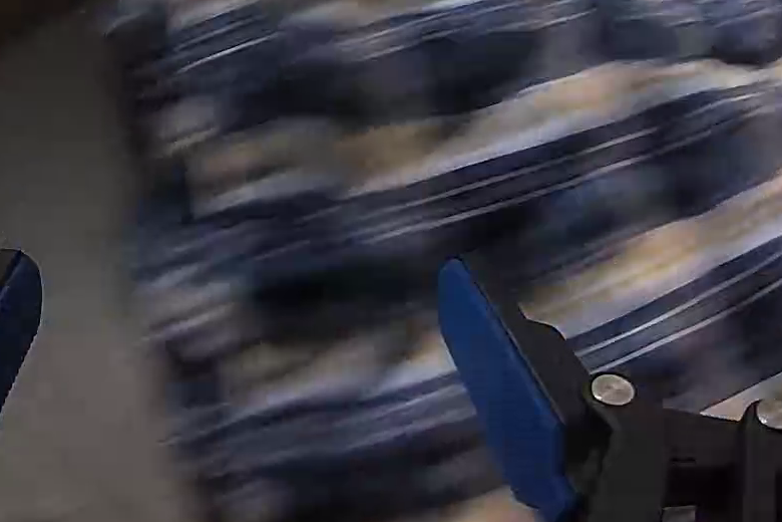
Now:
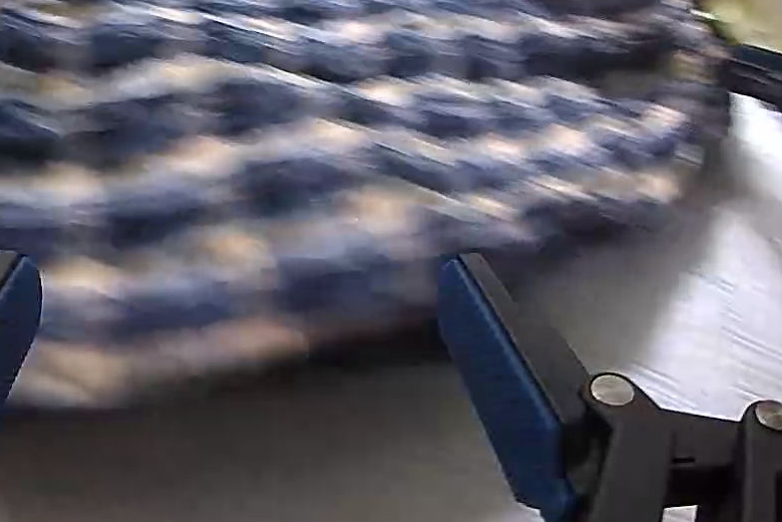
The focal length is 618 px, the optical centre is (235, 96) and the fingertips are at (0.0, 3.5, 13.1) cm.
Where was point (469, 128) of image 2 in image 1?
out of view
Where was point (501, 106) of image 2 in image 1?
out of view
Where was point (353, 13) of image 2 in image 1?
out of view
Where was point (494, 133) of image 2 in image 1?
out of view
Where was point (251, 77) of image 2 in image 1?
[668, 84]
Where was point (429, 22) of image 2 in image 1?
out of view
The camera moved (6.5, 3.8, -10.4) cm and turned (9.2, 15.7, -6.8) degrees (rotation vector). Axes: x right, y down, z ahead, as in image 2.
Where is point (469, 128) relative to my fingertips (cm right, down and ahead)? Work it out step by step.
Match in image 1: out of view, so can't triangulate
Depth by eye ≈ 26.9 cm
Right of the camera ≈ 10.8 cm
Down from the camera ≈ 1.5 cm
Offset = (right, down, depth) - fingertips = (10.8, 1.5, 26.9) - (0.0, 3.5, 13.1) = (10.8, -2.0, 13.8) cm
Would the fingertips close on that exact spot? no
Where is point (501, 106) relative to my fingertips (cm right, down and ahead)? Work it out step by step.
Match in image 1: out of view, so can't triangulate
Depth by eye ≈ 28.3 cm
Right of the camera ≈ 13.1 cm
Down from the camera ≈ 0.5 cm
Offset = (right, down, depth) - fingertips = (13.1, 0.5, 28.3) - (0.0, 3.5, 13.1) = (13.1, -3.0, 15.2) cm
Would the fingertips close on that exact spot? no
